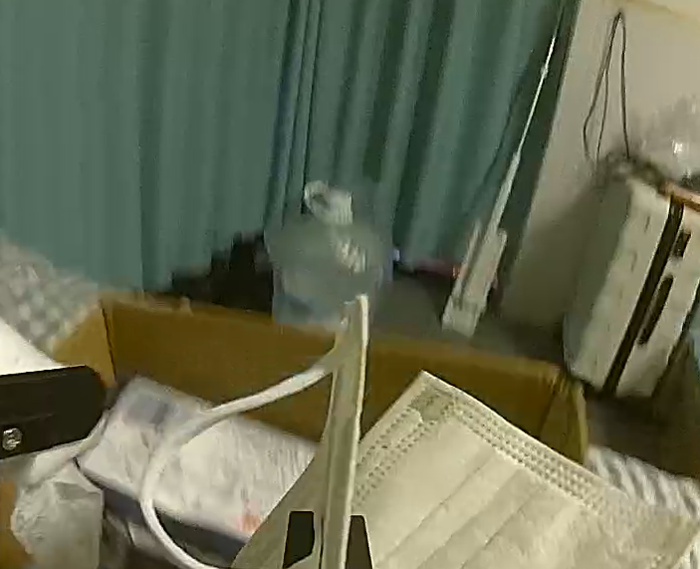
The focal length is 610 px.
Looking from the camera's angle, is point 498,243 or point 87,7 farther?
point 498,243

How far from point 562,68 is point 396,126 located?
58.5 centimetres

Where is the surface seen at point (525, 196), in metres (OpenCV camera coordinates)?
(0.563, -0.292, 1.922)

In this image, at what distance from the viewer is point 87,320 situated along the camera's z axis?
0.806 feet

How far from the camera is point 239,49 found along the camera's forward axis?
5.651ft

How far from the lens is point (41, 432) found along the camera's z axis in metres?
0.11

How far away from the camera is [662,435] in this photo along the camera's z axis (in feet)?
4.78

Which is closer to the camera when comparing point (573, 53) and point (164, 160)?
point (164, 160)

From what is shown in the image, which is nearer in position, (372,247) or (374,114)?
(372,247)

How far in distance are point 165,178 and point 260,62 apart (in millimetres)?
538

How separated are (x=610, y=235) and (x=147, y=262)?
1252 mm

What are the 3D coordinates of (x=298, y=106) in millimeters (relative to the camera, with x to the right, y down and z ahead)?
(-170, -611, 2033)

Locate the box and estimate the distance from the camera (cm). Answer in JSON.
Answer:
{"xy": [245, 340], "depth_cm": 25.7}

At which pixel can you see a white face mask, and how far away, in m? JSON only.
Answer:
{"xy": [482, 529], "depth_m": 0.135}

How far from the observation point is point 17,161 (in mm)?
1083

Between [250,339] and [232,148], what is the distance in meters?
1.71

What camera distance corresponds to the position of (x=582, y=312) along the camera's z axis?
5.536 ft

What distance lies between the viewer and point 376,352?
0.814ft

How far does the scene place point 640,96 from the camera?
1.68 meters
